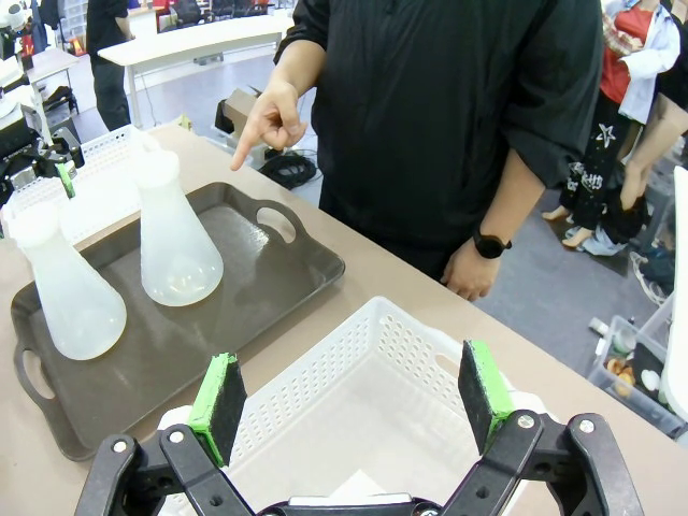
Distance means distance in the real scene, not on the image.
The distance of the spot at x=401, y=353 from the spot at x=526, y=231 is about 80in.
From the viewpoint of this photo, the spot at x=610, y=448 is 3in away.
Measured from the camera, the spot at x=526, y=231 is 84in away.
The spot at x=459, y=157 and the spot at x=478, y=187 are 3in apart.
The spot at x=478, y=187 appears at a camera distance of 22in.
